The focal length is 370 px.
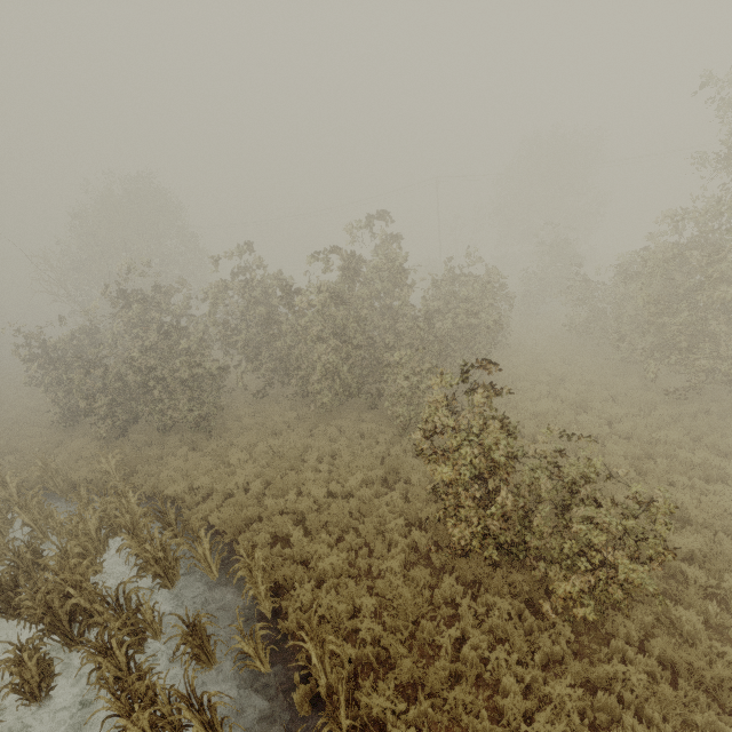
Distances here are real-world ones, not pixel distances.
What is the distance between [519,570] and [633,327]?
486 inches

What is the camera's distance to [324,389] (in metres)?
14.1

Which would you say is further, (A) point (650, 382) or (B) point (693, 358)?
(A) point (650, 382)

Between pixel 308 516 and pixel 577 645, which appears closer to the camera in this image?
pixel 577 645

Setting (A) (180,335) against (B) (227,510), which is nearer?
(B) (227,510)

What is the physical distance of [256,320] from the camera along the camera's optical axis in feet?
56.3

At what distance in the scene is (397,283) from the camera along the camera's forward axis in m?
15.4

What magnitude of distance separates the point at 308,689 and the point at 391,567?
266 cm

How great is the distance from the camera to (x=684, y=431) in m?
11.1

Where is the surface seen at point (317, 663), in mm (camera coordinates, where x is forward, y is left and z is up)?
(5820, 773, -4738)

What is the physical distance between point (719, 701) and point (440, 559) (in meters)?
4.54

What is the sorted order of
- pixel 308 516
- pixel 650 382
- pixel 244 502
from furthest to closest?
pixel 650 382, pixel 244 502, pixel 308 516

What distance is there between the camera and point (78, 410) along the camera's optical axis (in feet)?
56.3

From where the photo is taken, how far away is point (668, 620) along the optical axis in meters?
6.39

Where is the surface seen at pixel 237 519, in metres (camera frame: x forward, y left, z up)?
(9.69, 3.41, -4.07)

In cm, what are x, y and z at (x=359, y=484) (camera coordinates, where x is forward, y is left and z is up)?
(1111, 19, -359)

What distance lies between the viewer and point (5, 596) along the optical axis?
25.2 ft

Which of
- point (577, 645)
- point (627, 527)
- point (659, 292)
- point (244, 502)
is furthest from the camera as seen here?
point (659, 292)

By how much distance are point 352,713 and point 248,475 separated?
7.44 meters

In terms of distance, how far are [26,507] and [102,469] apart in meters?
2.24

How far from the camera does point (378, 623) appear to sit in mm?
7113

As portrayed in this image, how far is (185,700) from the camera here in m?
5.04
